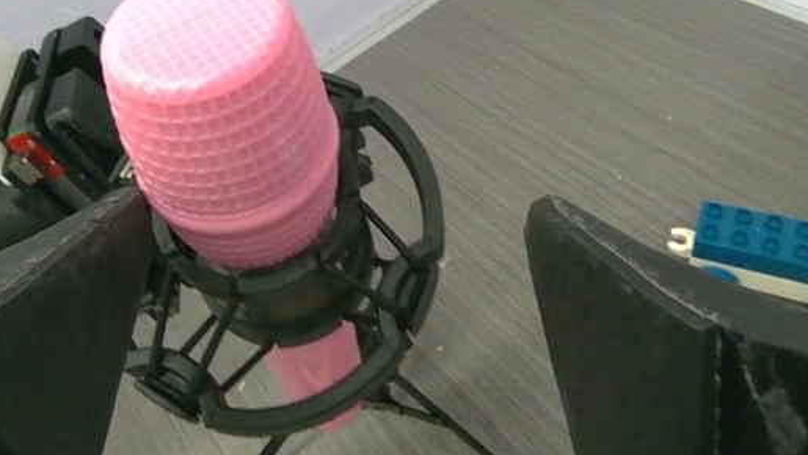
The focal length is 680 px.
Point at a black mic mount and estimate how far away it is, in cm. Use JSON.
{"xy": [286, 303], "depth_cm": 16.7}
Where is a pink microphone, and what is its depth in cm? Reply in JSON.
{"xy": [226, 118], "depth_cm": 11.6}
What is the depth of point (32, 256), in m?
0.10
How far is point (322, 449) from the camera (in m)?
0.42
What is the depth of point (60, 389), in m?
0.10
